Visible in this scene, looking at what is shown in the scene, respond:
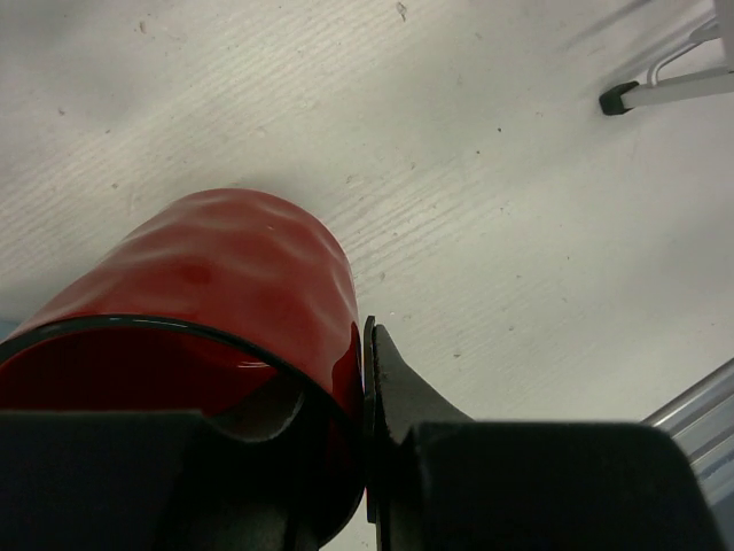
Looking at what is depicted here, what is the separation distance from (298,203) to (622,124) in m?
0.167

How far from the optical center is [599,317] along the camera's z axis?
0.824ft

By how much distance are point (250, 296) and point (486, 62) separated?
16.6 cm

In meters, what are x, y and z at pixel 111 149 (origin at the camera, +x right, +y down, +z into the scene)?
(-0.104, -0.051, 0.176)

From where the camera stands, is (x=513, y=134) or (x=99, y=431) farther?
(x=513, y=134)

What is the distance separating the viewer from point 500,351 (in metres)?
0.242

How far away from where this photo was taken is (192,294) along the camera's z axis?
8.8 cm

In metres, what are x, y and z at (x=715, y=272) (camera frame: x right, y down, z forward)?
(0.203, -0.004, 0.263)

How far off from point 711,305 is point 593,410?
9.6cm

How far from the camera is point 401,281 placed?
0.218 metres

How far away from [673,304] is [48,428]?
0.304 meters

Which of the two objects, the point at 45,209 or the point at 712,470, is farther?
the point at 712,470

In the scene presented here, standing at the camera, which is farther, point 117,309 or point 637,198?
point 637,198

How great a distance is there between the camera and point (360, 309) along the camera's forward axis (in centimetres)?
21.6

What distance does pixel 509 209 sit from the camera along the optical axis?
222 mm

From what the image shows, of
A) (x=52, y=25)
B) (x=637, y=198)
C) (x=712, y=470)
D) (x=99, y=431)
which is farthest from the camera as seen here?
(x=712, y=470)

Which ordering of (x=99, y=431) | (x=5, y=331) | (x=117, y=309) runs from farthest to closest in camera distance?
1. (x=5, y=331)
2. (x=117, y=309)
3. (x=99, y=431)

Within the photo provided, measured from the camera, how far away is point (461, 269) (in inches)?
8.81

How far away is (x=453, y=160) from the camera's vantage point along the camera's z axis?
0.685 ft

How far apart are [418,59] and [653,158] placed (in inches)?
5.44

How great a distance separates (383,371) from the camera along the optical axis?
0.100m

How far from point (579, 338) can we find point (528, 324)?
3.6 cm

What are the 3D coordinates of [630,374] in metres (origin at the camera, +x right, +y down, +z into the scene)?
(0.155, 0.058, 0.267)
